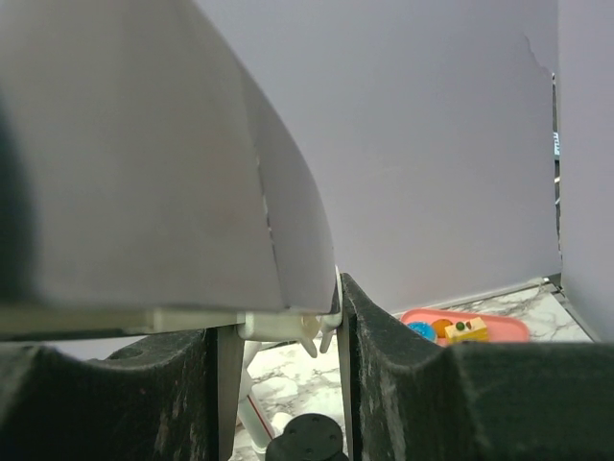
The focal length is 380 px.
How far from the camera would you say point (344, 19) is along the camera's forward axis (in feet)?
1.796

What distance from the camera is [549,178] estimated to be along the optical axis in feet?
2.123

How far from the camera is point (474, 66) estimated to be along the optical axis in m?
0.569

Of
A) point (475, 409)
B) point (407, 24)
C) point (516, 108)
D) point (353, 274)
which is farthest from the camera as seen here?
point (353, 274)

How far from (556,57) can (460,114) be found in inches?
6.06

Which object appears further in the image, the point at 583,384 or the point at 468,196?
the point at 468,196

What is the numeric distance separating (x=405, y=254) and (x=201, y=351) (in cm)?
66.4

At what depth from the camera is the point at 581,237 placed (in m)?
0.619

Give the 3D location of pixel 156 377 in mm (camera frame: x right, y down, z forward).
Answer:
(-26, 24, 63)

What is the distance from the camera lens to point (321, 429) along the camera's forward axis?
357mm

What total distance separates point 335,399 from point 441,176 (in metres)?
0.426

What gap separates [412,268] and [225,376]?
26.29 inches

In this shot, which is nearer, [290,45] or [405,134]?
[290,45]

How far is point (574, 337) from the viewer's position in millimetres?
601

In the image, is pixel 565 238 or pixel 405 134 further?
pixel 565 238

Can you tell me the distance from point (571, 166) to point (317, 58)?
439 mm

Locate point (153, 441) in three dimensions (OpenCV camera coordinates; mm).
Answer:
(-26, 35, 62)

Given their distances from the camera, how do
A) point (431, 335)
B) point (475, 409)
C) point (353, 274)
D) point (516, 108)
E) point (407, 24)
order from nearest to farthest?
point (475, 409), point (407, 24), point (516, 108), point (431, 335), point (353, 274)

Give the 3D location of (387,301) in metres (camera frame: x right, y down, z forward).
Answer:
(0.158, 0.139, 0.773)

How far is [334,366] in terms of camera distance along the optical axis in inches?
27.84

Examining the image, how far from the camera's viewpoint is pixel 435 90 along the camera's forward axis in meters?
0.587

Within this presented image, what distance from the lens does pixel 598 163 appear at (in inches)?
20.72

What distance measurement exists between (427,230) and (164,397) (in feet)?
2.225
